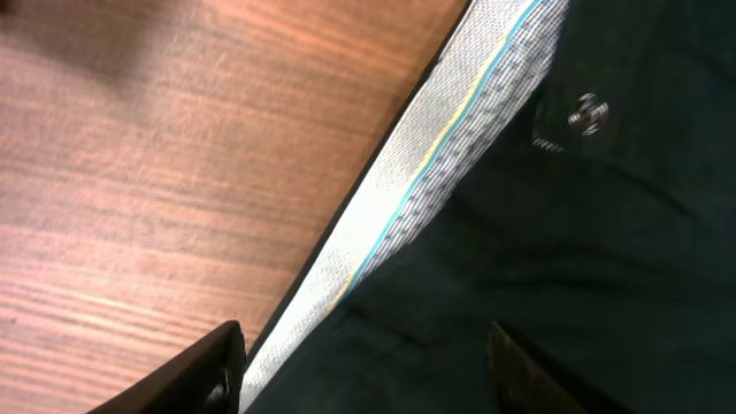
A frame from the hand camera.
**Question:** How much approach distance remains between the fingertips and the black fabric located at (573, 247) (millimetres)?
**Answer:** approximately 77 millimetres

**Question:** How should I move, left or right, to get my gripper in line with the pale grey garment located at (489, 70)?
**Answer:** right

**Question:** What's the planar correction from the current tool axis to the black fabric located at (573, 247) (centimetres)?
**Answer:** 9.6 centimetres to the right, 2.1 centimetres down

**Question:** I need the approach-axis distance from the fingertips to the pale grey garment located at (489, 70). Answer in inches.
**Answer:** approximately 3.0 inches

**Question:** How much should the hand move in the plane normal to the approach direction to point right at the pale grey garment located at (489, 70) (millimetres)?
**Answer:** 46 millimetres to the right, 57 millimetres up

